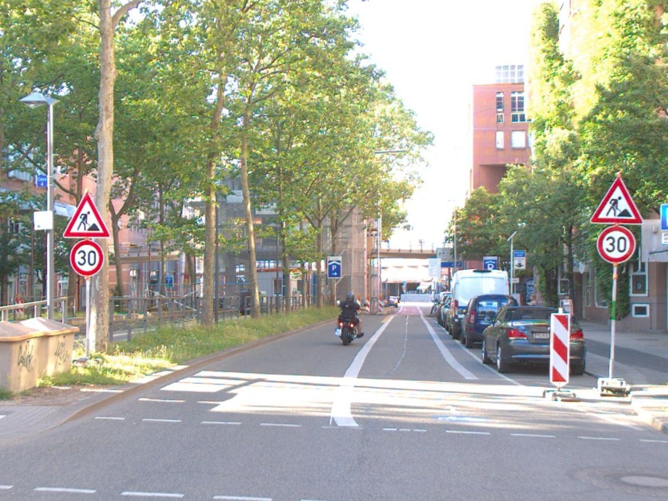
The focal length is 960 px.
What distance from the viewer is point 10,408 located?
38.0ft

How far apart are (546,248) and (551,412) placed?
4349cm

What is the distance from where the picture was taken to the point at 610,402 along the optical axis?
1489 centimetres

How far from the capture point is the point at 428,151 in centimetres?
6832

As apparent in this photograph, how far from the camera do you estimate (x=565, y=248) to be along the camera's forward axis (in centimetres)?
5982

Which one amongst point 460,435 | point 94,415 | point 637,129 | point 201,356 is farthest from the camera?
point 637,129

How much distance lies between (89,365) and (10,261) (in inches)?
2504

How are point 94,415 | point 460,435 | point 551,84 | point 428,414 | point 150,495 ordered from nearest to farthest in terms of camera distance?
point 150,495
point 460,435
point 94,415
point 428,414
point 551,84

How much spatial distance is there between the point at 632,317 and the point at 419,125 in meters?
25.1

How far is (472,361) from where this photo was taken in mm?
23539

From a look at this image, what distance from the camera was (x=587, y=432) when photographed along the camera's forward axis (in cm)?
1149

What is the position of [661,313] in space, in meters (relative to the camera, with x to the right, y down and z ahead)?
(13.54, 2.51, 40.94)

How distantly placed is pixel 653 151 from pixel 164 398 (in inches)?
733

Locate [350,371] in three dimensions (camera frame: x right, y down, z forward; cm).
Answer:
(33, 233, 1939)

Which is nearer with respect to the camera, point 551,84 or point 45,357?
point 45,357

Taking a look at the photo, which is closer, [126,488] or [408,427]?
[126,488]

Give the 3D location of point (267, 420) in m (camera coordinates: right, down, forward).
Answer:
(-0.81, 1.97, 11.64)

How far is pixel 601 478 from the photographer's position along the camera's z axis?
8.57 m

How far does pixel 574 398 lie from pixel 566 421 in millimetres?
2543

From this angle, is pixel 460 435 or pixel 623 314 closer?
pixel 460 435

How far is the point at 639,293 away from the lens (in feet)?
136

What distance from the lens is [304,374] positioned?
18739mm

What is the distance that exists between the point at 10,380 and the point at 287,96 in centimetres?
3128
